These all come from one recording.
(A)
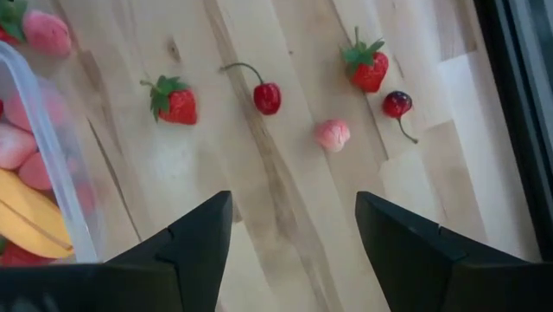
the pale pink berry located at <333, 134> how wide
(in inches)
1.2
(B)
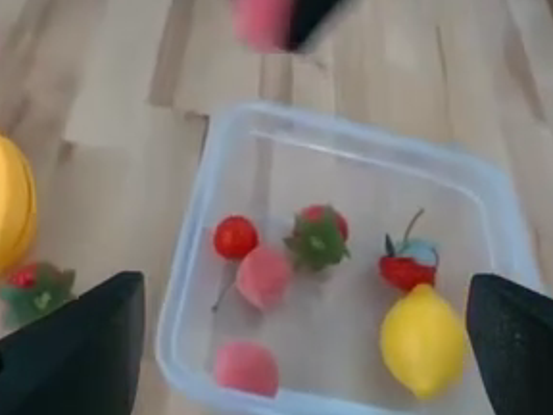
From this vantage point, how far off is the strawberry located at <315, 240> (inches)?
13.3
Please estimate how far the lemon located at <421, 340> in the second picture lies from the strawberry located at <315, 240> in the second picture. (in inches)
2.9
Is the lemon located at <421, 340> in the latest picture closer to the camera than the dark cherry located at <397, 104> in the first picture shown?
No.
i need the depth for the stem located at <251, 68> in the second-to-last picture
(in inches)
9.3
